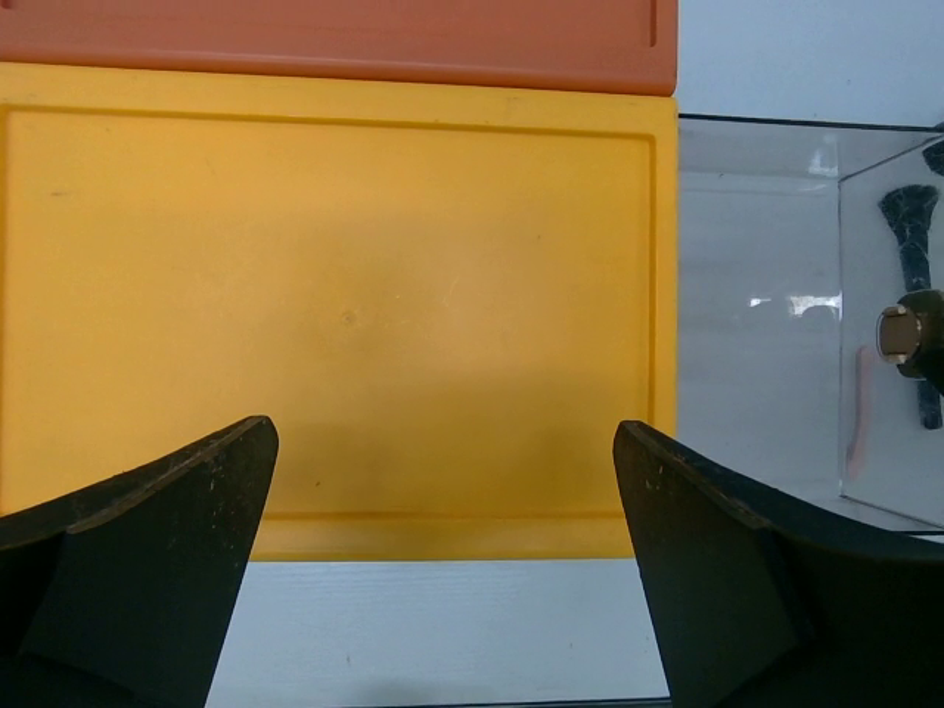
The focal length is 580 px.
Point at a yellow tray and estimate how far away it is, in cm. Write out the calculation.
Location: (421, 273)
Endpoints: (321, 558), (345, 81)
Size in the image = sqrt((345 - 321)^2 + (558 - 81)^2) = 478 px
Real size ≈ 16.0 cm
Depth = focal length * real size / size in the image = 580 * 16.0 / 478 = 19.4 cm
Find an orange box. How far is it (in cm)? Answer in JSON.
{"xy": [571, 44], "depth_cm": 20.0}
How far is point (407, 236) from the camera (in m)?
0.197
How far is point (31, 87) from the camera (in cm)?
18.4
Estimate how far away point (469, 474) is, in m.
0.196
